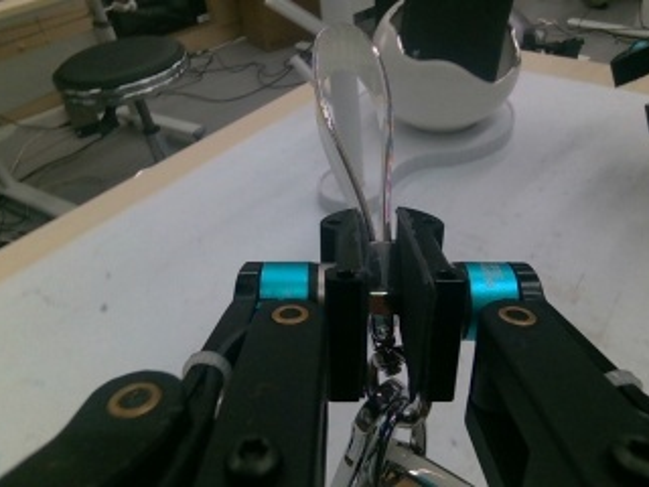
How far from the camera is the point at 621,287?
0.27 meters

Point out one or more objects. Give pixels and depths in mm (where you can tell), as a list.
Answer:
- white bowl (457, 92): 353 mm
- metal clasp (386, 406)
- upright post (341, 92)

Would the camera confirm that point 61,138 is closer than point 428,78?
No

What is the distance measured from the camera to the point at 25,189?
1534 mm

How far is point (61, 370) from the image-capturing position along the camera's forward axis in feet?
0.90

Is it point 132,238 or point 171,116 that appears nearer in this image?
point 132,238

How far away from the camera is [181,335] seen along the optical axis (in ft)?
0.93

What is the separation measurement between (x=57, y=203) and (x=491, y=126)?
57.50 inches

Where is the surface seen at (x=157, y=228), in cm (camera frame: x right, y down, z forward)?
(-13.9, -1.3, 37.0)

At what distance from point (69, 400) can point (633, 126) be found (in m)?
0.51

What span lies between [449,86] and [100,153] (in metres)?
1.81

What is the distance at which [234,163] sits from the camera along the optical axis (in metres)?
0.43

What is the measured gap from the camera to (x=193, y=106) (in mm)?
2055

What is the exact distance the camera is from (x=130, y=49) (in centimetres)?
111.4

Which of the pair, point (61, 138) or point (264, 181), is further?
point (61, 138)

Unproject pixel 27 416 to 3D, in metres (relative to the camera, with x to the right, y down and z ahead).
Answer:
(-0.168, 0.098, 0.252)

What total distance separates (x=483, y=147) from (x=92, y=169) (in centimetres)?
171.8

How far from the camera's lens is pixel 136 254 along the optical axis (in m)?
0.35
